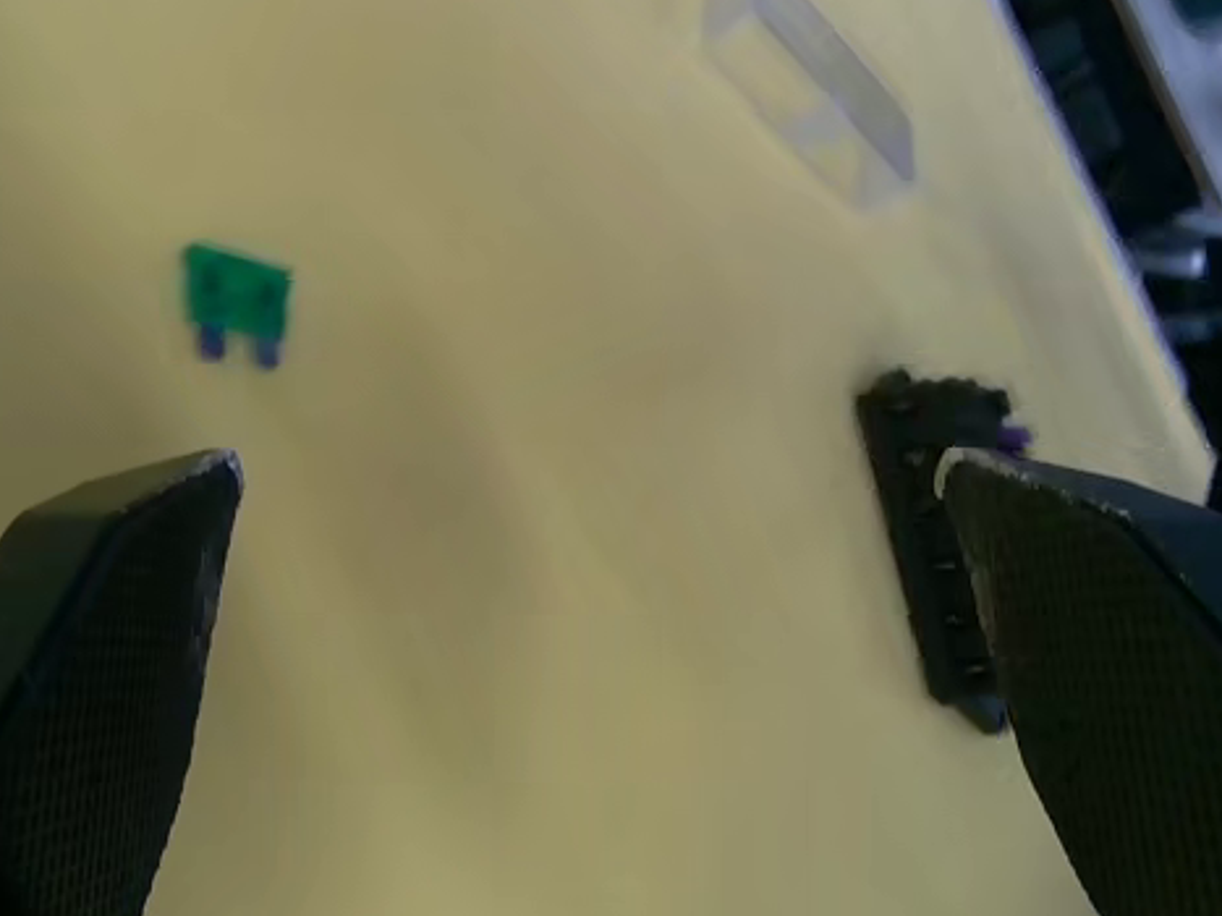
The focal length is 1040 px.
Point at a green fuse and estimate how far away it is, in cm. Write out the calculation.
Pixel: (236, 294)
Opposite edges: (188, 299), (286, 314)
Size in the image = √((286 - 188)² + (314 - 299)²) = 99 px
Physical size ≈ 1.7 cm
Depth = focal length · physical size / size in the image = 1040 · 1.7 / 99 = 17.9 cm
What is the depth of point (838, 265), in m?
0.342
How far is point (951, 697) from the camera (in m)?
0.272
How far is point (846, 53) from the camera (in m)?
0.402
